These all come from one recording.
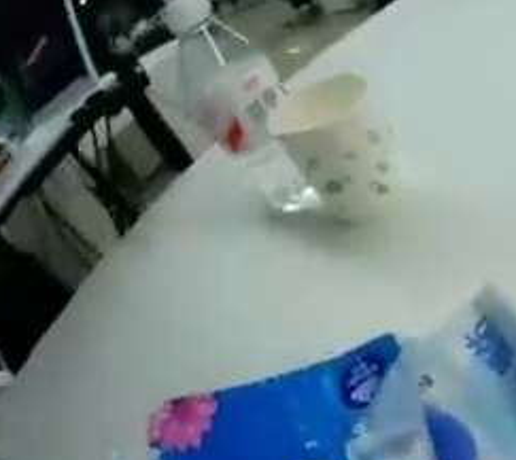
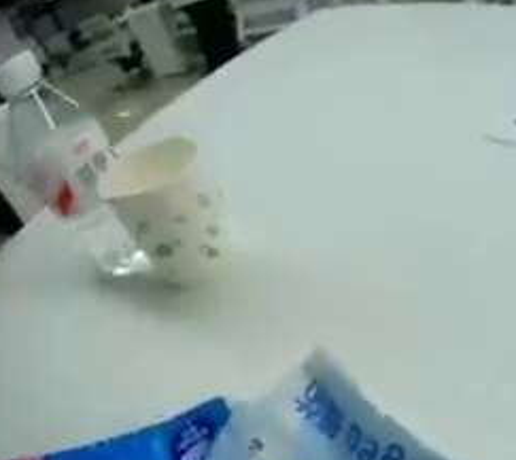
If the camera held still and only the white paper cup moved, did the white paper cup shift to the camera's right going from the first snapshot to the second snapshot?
no
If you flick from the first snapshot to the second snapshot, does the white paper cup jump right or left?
left
